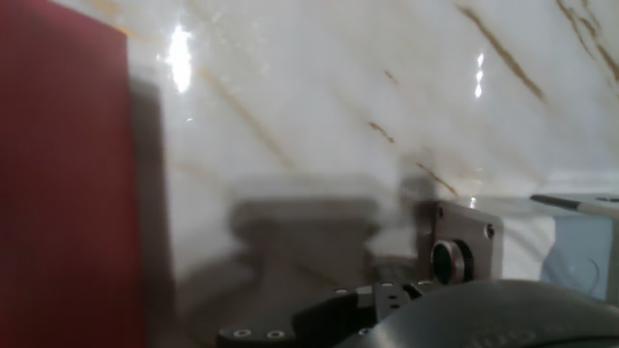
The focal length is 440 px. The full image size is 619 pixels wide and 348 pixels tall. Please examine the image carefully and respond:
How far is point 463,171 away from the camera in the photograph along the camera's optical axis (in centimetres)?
30.4

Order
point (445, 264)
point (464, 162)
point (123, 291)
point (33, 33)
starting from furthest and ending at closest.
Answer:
point (464, 162), point (445, 264), point (123, 291), point (33, 33)

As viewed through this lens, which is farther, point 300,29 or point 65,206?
point 300,29

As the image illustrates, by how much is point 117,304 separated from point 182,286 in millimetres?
44

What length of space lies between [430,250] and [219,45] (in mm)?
194

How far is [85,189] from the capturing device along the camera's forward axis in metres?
0.204

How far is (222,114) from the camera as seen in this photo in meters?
0.263

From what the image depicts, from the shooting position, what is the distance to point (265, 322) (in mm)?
112

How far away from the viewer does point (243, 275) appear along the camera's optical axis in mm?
278

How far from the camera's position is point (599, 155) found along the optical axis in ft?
1.072

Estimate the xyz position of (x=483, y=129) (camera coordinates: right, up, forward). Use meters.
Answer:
(0.116, 0.032, 0.303)

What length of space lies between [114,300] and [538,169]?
0.288 meters

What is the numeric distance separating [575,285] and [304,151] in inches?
6.84

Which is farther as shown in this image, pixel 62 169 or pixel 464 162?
pixel 464 162

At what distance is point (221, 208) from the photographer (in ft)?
0.884

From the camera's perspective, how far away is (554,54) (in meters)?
0.309

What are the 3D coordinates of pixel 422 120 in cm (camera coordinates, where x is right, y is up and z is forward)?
(7.1, 3.7, 29.2)

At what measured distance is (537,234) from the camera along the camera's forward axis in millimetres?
235

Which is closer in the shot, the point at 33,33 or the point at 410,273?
the point at 33,33

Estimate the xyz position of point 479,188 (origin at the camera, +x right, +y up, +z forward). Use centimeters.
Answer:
(11.5, -0.9, 30.8)

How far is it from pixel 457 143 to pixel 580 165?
4.02 inches

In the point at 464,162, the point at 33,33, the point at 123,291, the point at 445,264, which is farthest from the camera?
the point at 464,162

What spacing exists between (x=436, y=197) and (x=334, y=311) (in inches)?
7.52
